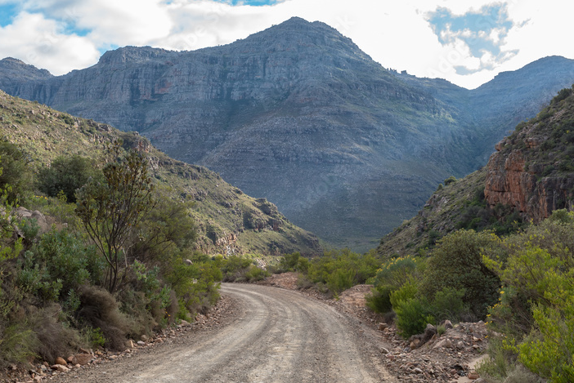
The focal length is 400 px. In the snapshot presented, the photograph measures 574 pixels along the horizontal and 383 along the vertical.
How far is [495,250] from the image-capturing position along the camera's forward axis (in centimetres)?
1261

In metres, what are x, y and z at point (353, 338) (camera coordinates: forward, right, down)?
(12.54, 2.00, 4.56)

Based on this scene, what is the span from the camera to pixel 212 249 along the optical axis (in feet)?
195

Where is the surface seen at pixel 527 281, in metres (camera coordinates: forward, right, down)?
(8.28, 4.67, 1.77)

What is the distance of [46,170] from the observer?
25.2 m

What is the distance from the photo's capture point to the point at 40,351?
737cm

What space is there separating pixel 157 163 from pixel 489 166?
54.4m

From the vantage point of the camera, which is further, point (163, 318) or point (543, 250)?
point (163, 318)

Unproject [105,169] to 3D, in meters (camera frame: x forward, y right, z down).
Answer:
(10.89, -5.20, -0.62)

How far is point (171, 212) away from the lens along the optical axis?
19.8 meters

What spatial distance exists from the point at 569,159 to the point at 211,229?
46.4 meters

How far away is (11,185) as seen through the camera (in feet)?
51.7

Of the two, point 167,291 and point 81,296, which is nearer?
point 81,296

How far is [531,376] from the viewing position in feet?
19.5

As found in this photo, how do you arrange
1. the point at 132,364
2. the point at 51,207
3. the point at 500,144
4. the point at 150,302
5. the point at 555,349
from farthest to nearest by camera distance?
the point at 500,144 > the point at 51,207 > the point at 150,302 > the point at 132,364 > the point at 555,349

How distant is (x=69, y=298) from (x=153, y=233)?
6.13 m

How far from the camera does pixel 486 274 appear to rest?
522 inches

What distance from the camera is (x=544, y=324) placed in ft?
17.1

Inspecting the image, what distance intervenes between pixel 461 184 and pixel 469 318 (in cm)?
4696

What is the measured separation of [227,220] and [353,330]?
64.3 m

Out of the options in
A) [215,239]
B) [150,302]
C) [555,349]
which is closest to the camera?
[555,349]

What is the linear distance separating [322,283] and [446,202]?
2880cm

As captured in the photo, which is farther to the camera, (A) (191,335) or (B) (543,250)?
(A) (191,335)
